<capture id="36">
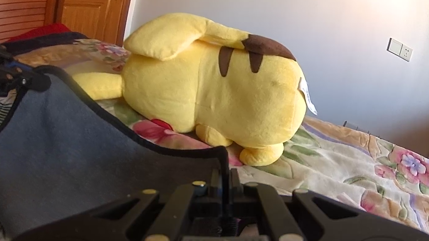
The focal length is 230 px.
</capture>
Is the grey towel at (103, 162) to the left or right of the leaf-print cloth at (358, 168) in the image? Left
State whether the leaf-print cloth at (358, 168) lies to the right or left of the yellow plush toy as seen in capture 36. Right
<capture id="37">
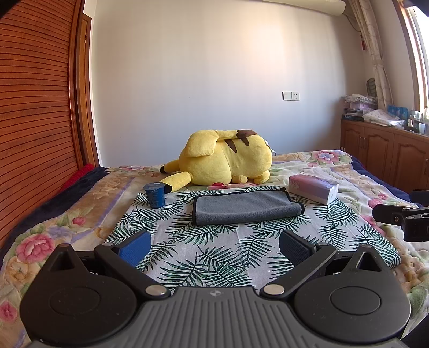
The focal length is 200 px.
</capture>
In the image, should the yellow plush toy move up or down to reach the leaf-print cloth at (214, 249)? Down
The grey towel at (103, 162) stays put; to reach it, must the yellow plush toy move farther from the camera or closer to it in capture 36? Closer
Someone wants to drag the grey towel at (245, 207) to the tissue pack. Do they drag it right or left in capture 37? Right
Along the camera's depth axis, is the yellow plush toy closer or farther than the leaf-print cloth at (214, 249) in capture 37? Farther
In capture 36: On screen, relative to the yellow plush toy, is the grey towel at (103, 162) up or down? Down
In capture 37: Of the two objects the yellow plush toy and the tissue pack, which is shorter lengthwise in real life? The tissue pack
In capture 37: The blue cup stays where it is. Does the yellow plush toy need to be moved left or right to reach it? Left
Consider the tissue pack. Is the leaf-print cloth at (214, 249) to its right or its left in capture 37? Left
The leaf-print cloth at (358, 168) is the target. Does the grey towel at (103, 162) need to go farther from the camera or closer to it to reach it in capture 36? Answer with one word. Farther
